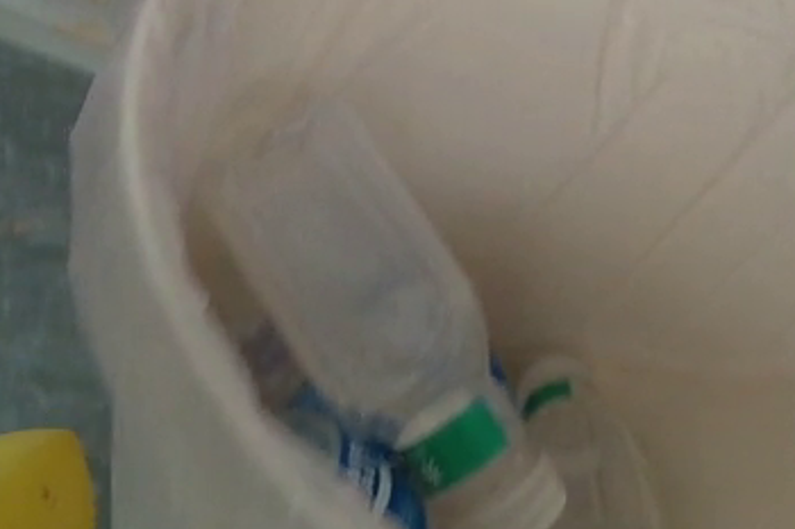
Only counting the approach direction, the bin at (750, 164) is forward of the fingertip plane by 10in.
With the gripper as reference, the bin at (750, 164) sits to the right.
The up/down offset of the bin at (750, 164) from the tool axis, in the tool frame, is 4in down.
